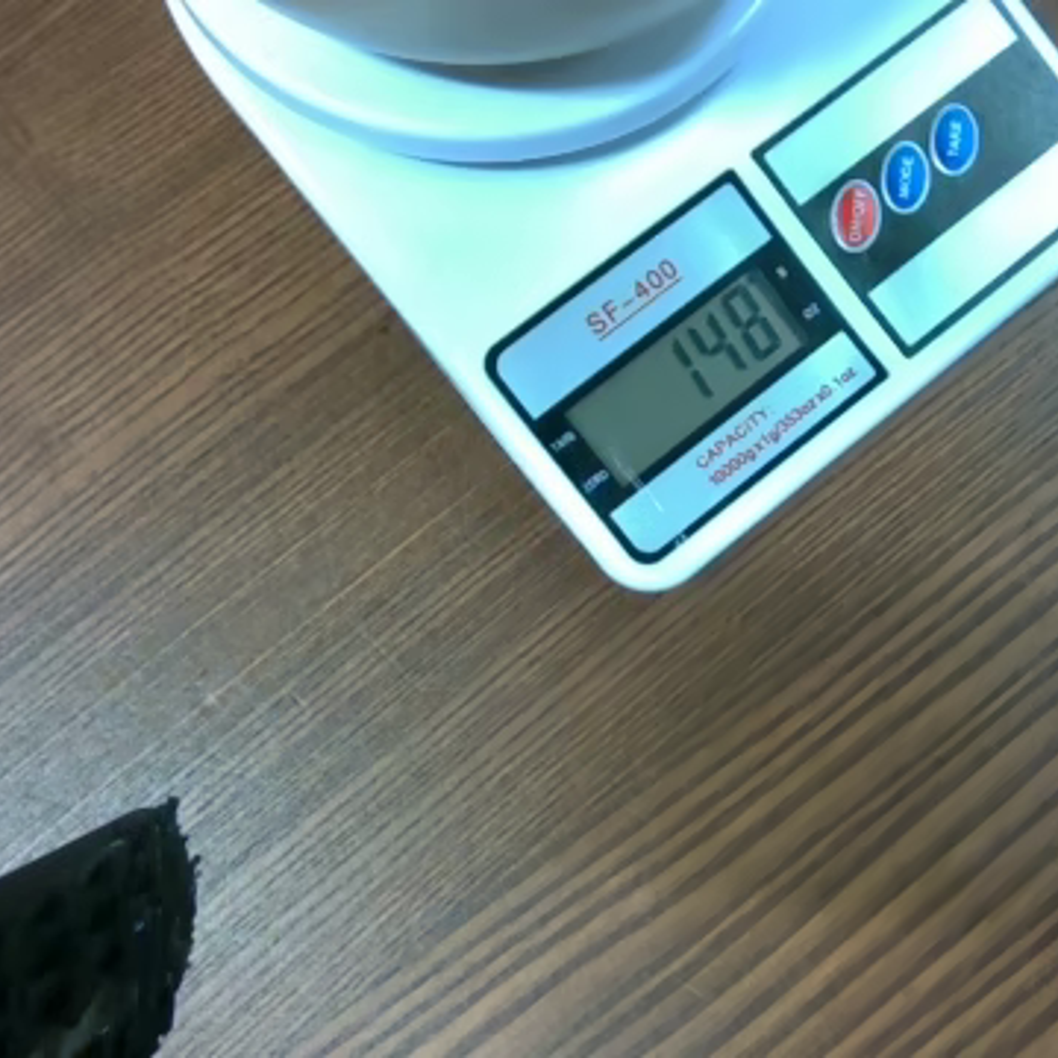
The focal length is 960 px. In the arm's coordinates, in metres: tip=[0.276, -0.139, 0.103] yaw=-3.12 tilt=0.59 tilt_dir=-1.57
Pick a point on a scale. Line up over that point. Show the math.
Scale: pixel (692, 230)
Spot straight below the gripper: (647, 753)
Error right in the picture: about 0.007 m
Error up in the picture: about 0.109 m
Picture right, in the arm's axes = (cos(yaw), sin(yaw)) = (cos(-3.12), sin(-3.12)) = (-1.000, -0.022)
Picture up, in the arm's axes = (-sin(yaw), cos(yaw)) = (0.022, -1.000)
Move = error right * picture right + error up * picture up = 0.007 * (-1.000, -0.022) + 0.109 * (0.022, -1.000) = (-0.005, -0.109) m
Goal = tip + move = (0.276, -0.139) + (-0.005, -0.109) = (0.271, -0.248) m
Length of the move = sqrt((-0.005)^2 + (-0.109)^2) = 0.109 m
Lined up to begin with (within 0.02 m)? 0.109 >= 0.02, so no
